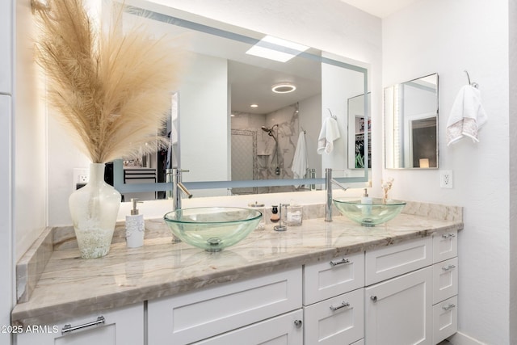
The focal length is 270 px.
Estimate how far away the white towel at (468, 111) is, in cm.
149.2
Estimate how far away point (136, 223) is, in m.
1.113
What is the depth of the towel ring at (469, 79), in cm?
154.2
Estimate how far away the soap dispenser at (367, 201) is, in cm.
177.0
